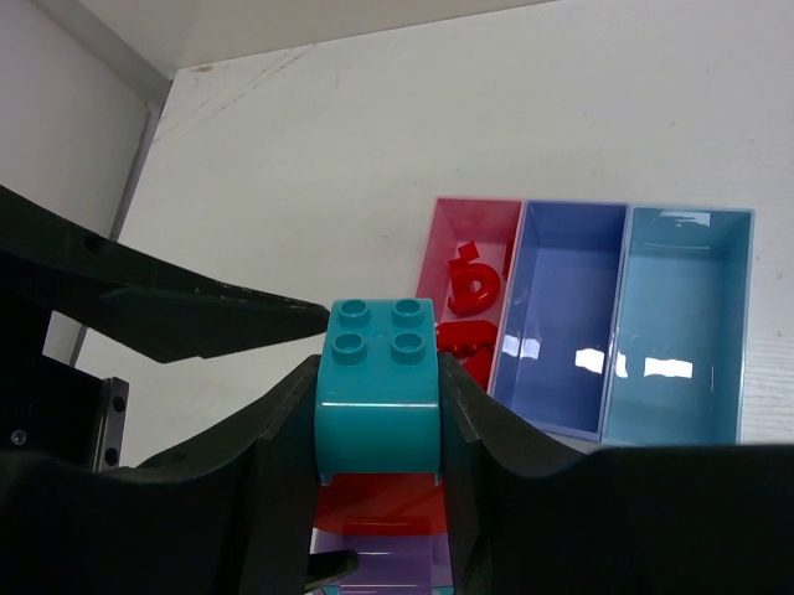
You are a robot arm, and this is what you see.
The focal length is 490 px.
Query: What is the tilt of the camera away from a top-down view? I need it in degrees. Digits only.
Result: 29
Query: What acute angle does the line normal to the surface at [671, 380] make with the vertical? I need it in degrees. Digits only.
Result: 1
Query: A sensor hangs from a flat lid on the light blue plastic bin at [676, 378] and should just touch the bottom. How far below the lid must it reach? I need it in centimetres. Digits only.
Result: 7
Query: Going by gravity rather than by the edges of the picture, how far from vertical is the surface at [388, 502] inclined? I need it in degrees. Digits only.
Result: 38
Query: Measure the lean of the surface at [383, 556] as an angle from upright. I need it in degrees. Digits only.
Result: 60
